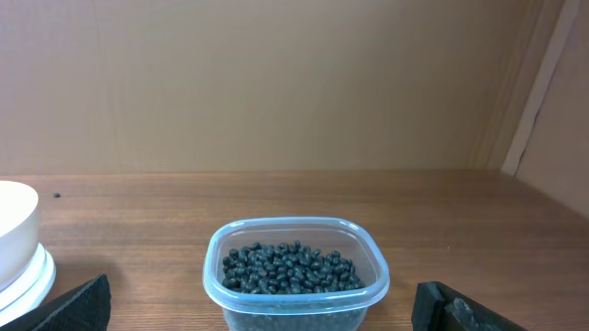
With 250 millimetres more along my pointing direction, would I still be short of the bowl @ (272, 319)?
no
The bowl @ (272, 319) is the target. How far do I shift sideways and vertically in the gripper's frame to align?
3 millimetres to the right and 137 millimetres down
